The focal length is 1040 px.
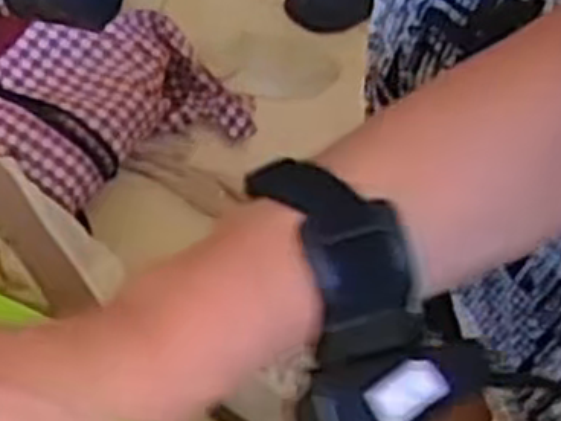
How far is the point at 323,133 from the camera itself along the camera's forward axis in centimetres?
102.8

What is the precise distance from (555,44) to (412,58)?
11.4cm

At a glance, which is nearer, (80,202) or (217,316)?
(217,316)

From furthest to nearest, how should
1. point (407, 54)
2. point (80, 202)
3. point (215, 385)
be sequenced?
point (80, 202)
point (407, 54)
point (215, 385)

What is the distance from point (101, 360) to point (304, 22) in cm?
78.2

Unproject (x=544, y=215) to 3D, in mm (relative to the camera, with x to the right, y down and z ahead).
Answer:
(92, 1, 406)

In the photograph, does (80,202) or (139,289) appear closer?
(139,289)

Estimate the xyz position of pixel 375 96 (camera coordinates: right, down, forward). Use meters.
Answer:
(0.048, -0.060, 0.563)

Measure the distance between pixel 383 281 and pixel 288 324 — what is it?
3.8 cm

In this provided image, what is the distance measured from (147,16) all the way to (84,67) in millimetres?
94

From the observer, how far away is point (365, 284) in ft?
1.263

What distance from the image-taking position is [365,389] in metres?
0.387

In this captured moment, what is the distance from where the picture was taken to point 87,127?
811mm

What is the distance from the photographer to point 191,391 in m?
0.358

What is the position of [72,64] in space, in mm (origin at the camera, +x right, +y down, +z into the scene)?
(-167, -118, 833)

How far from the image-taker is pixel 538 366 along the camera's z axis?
0.527 m

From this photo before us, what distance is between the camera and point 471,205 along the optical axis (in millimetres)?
403

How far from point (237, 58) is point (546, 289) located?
564mm

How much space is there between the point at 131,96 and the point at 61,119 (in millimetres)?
63

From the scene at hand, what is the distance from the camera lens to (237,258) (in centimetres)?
38.5

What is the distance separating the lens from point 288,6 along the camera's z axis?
43.38 inches

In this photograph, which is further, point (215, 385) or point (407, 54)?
point (407, 54)

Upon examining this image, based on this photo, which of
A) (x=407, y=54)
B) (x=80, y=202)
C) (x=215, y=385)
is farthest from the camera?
(x=80, y=202)
